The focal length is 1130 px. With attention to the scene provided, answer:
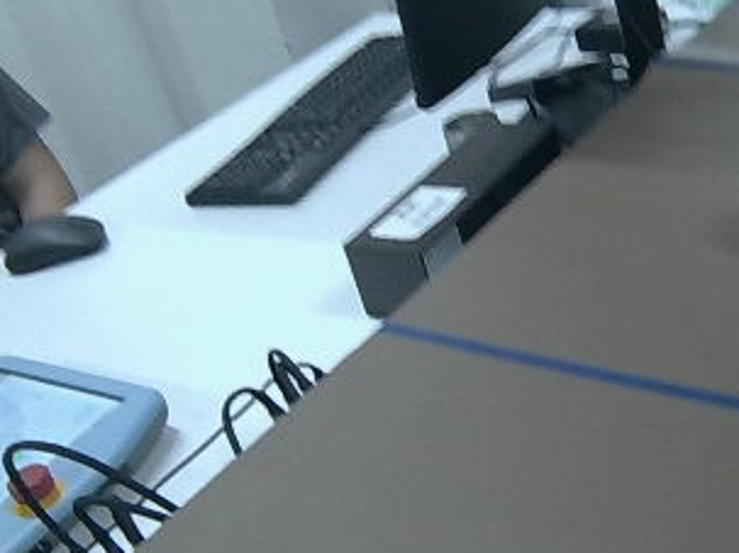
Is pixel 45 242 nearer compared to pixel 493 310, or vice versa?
pixel 493 310

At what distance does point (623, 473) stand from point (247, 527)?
208 millimetres

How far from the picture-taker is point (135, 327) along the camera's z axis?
3.526 ft

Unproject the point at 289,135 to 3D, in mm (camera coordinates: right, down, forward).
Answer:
(-93, -166, 1355)

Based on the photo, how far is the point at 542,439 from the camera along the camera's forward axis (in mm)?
630

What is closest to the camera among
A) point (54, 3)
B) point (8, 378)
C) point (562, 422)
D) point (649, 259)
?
point (562, 422)

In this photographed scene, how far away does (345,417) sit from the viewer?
68.9 cm

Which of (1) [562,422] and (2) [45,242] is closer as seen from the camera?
(1) [562,422]

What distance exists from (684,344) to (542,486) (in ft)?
0.416

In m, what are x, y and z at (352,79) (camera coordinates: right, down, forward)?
(-0.021, -0.255, 1.481)

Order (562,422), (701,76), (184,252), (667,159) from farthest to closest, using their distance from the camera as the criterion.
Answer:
(184,252) → (701,76) → (667,159) → (562,422)

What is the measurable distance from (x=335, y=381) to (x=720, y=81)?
447 millimetres

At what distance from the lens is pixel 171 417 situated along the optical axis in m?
0.916

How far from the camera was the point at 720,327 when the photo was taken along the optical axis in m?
0.653

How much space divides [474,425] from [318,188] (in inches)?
25.99

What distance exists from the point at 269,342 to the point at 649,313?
1.301ft

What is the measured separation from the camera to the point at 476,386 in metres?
0.680

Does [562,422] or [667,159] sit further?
[667,159]

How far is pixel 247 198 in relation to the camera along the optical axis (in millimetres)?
1249

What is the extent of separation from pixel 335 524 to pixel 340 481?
0.032 meters

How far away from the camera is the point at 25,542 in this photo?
77.9 centimetres

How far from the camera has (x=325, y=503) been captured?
2.085 ft

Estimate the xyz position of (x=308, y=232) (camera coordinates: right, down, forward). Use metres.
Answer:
(-0.061, -0.045, 1.178)
